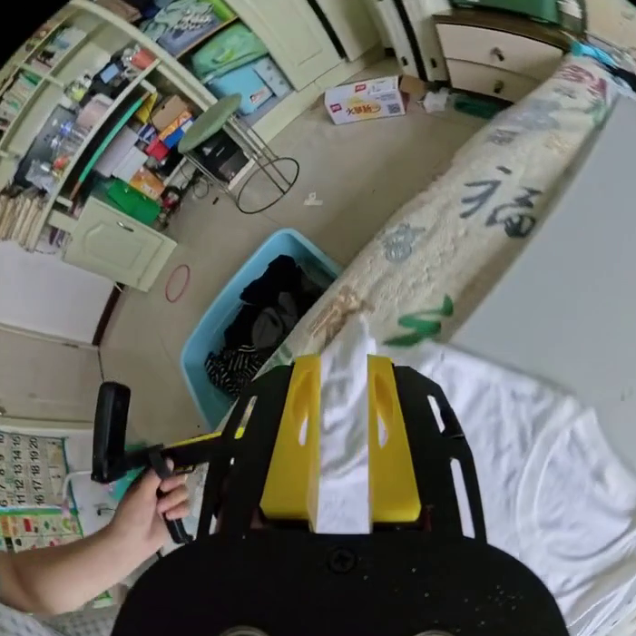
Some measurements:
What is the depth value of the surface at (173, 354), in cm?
That's 123.0cm.
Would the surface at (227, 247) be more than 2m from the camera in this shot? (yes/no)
no
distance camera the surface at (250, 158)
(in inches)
54.7in or so.
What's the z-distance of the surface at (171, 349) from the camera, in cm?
Close to 125.4cm.
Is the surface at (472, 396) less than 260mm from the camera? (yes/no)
yes
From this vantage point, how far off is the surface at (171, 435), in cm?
Roughly 109.0cm from the viewpoint.
